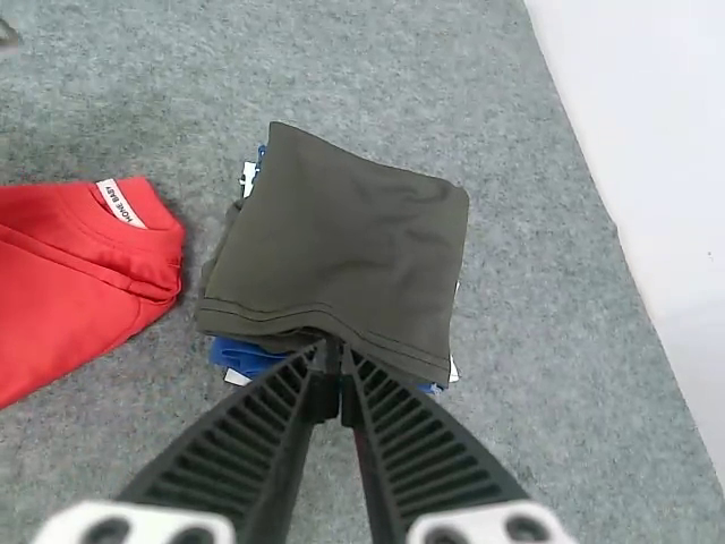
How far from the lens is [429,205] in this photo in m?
0.364

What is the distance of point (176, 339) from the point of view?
1.072ft

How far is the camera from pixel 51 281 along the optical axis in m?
0.286

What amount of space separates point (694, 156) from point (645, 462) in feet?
0.885

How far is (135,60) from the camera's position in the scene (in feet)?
1.272

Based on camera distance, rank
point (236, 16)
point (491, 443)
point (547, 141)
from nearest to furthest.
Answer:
1. point (491, 443)
2. point (236, 16)
3. point (547, 141)

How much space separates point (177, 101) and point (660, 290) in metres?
0.460

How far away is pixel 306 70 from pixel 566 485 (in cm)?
40.1

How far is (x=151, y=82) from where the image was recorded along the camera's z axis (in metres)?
0.386

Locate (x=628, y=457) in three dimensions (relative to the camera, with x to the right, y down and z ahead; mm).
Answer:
(211, 153, 425)

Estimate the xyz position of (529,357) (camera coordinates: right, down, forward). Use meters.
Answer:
(0.130, 0.071, 0.426)

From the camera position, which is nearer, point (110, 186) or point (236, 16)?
point (110, 186)

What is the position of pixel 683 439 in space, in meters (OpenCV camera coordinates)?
(0.275, 0.148, 0.455)

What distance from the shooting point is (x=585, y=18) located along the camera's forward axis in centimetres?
54.2

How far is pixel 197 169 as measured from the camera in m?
0.373

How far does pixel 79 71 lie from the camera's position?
36.7 centimetres

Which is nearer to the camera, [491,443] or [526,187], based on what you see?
[491,443]

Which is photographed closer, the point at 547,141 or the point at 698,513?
the point at 698,513

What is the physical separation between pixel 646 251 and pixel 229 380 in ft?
1.344

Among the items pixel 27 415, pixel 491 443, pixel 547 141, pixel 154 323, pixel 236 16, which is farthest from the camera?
pixel 547 141

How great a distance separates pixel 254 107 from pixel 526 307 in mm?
283

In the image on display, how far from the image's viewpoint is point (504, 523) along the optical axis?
0.073m

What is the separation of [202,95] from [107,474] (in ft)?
0.899
